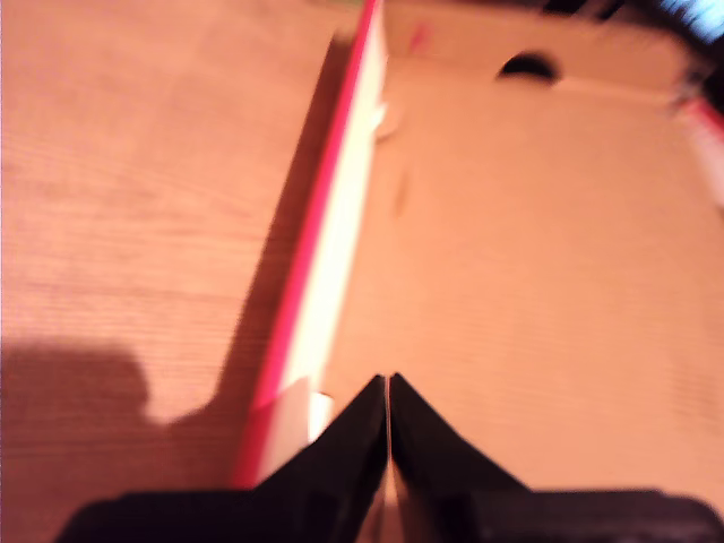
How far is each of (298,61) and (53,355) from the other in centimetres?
24.5

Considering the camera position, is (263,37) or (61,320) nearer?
(61,320)

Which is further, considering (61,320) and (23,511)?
(61,320)

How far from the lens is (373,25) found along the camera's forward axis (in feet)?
1.008

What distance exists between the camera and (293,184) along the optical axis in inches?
11.65

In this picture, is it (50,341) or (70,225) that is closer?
(50,341)

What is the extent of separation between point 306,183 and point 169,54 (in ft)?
0.346

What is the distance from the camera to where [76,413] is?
0.191 metres

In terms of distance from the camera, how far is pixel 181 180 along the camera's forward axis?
260 millimetres

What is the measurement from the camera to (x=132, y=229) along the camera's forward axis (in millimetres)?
235

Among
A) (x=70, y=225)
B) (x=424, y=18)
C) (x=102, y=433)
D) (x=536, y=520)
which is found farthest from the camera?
(x=424, y=18)

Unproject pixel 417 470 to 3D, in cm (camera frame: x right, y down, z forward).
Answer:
(0.7, 3.2, 8.6)

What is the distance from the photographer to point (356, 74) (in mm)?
266

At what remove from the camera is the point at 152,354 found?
8.44 inches

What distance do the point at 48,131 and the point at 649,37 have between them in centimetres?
35.5

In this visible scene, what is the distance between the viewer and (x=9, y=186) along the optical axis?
0.708 ft

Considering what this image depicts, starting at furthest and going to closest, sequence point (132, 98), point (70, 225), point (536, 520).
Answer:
point (132, 98)
point (70, 225)
point (536, 520)

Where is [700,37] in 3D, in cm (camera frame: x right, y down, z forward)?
(25.9, -19.5, 40.7)

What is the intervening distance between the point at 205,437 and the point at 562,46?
0.324 m

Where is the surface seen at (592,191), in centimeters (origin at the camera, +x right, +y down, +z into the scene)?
(12.7, -5.3, 30.1)

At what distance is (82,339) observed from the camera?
0.203 meters

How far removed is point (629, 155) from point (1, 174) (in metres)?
0.335

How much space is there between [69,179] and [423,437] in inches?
8.35
